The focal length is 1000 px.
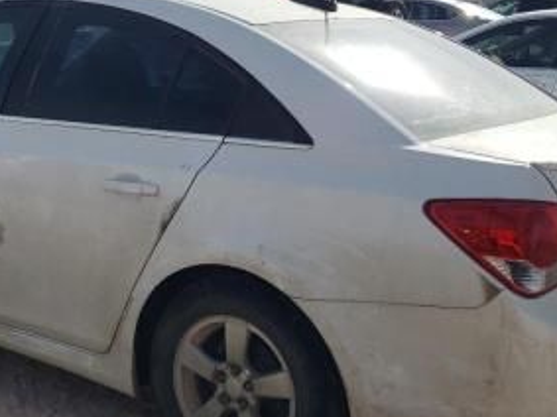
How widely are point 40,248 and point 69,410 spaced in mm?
683

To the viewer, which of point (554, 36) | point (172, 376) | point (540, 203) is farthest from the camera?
point (554, 36)

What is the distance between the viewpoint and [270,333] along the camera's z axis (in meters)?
3.06

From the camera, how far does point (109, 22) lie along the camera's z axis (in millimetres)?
3693

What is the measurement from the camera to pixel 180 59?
347 cm

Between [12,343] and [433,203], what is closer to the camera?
[433,203]

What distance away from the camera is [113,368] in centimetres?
347

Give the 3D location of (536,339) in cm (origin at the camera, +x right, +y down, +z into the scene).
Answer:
(70, 36, 277)

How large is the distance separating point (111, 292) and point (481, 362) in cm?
129

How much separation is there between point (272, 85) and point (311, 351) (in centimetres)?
86

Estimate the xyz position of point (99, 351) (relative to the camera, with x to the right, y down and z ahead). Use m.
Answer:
(-0.64, 0.51, 3.49)

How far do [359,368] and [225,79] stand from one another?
1.06m

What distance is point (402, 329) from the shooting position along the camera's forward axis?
113 inches

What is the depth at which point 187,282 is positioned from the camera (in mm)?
3273

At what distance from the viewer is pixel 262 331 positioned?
3.08m

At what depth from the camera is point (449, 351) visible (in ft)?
9.31

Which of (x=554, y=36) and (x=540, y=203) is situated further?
(x=554, y=36)

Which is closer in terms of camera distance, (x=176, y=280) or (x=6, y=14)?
(x=176, y=280)

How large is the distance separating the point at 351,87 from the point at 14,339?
1595 millimetres

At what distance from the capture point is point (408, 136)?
303 cm

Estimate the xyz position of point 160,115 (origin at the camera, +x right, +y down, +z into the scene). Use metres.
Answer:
(-0.41, -0.32, 3.42)

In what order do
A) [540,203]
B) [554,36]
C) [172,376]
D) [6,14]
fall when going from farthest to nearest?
[554,36], [6,14], [172,376], [540,203]

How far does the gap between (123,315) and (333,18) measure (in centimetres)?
139
